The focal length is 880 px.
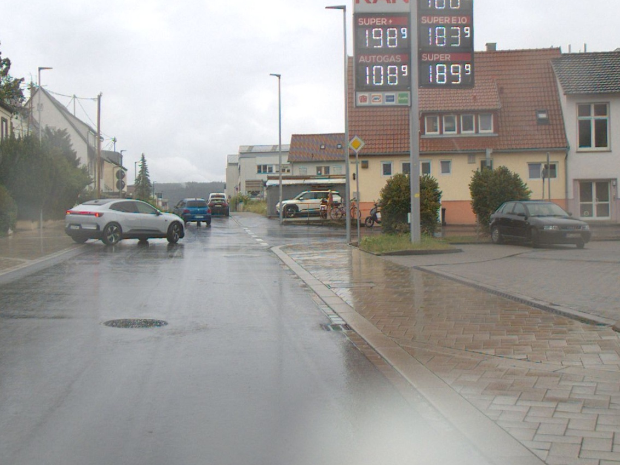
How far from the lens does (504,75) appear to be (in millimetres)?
51872

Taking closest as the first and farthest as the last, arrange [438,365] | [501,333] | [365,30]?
[438,365] → [501,333] → [365,30]

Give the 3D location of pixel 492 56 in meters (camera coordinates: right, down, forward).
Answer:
(10.79, -9.97, 52.91)

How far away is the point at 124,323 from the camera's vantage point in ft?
36.4

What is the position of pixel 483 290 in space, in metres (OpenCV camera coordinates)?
(2.71, 0.86, 14.20)

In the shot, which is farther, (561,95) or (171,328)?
(561,95)

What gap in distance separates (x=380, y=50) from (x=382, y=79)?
2.70 feet

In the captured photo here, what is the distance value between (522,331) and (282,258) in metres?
13.7

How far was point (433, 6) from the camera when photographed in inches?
999

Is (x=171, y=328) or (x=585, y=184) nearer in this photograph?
(x=171, y=328)

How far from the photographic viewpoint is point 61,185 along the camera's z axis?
46.2 metres

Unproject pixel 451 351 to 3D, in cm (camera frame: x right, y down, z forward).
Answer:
(141, 113, 903)

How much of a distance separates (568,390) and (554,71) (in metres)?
47.0

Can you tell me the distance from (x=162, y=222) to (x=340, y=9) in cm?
974

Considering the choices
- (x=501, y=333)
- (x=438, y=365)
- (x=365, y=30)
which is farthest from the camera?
(x=365, y=30)

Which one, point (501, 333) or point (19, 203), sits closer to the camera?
point (501, 333)

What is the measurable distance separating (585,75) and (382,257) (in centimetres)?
3053

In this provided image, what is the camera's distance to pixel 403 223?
3158 centimetres

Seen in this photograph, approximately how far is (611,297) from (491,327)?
3.48 metres

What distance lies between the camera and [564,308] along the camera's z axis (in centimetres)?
1214

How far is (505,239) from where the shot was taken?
102 ft

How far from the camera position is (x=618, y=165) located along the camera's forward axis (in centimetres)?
4845

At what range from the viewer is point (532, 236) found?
93.5 ft
